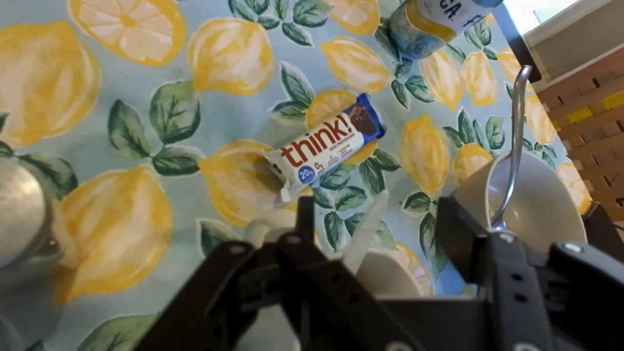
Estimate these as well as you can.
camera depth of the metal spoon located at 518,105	330 millimeters
